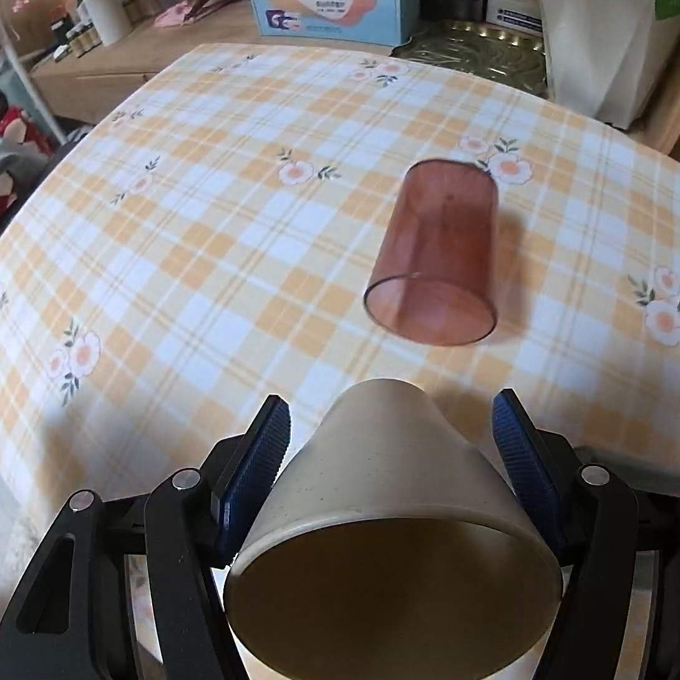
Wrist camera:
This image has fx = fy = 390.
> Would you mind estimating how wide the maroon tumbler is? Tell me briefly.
Looks like 5.8cm.
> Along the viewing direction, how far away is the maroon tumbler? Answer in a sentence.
It's roughly 17.7cm from the lens.
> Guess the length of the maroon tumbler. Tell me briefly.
About 10.8cm, I think.
